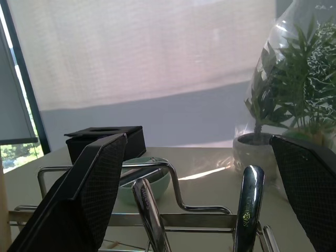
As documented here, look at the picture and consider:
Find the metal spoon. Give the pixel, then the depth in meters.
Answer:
(249, 201), 0.105 meters

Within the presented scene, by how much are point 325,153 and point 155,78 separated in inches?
30.65

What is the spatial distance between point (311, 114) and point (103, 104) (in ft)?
2.618

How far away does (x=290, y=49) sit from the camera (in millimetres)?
307

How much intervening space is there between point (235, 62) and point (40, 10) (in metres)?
0.870

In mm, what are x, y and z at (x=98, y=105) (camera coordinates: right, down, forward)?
(-304, -92, 934)

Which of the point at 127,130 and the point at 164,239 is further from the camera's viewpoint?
the point at 127,130

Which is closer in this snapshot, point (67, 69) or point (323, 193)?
point (323, 193)

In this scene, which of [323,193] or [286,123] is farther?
[286,123]

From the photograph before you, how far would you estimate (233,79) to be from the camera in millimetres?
732

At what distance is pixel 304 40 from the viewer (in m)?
0.291

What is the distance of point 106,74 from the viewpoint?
0.884m

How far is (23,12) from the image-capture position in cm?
93.8

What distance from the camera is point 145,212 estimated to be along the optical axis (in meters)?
0.122

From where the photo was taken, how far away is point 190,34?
739mm

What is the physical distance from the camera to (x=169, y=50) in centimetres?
77.6

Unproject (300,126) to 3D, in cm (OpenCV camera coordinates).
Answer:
(20.8, 0.1, 31.8)

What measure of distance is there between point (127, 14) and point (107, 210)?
2.825ft
